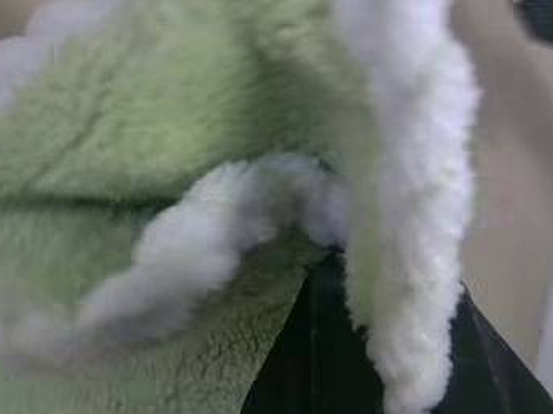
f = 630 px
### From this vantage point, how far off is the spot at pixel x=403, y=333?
6.2 cm

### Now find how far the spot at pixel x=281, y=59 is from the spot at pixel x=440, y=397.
3.9 cm

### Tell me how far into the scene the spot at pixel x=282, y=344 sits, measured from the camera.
6.7 cm

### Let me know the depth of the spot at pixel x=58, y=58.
7.0 cm

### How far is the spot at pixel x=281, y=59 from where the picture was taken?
6.9 cm

